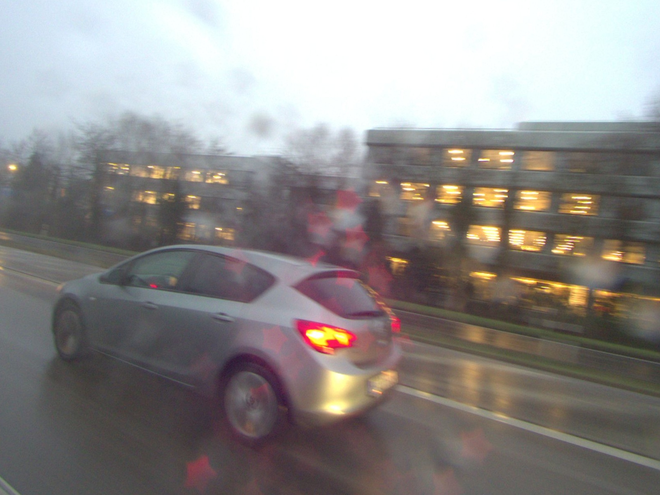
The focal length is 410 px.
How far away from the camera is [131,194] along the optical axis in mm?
31847

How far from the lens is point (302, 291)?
313cm

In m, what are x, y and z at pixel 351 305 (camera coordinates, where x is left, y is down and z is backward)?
(-0.16, 0.41, -2.94)

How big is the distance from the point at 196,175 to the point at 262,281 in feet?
103

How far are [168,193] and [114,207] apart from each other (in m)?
5.48

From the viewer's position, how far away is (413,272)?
2377 centimetres

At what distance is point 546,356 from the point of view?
35.9 feet

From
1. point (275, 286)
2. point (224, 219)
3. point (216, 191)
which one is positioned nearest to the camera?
point (275, 286)

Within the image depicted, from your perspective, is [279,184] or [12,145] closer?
[12,145]

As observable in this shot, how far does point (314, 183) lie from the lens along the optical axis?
2991cm

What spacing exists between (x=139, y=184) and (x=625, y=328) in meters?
33.1

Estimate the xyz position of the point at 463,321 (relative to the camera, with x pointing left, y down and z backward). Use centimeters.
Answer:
(-558, 296, -1698)

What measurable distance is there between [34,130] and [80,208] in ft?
44.2

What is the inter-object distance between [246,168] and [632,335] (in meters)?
41.2

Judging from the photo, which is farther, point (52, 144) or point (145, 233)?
point (145, 233)

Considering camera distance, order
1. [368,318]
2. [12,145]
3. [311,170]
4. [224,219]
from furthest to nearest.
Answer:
1. [224,219]
2. [311,170]
3. [12,145]
4. [368,318]

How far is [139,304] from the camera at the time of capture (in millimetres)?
3891

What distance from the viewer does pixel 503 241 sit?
26.4 metres

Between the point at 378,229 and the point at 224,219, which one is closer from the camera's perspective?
the point at 378,229

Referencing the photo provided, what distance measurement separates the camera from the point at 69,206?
3672cm

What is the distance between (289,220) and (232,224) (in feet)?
16.6

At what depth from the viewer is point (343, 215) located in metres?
28.7

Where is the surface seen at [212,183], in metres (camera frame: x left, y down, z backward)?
(9.48, -4.97, -32.82)
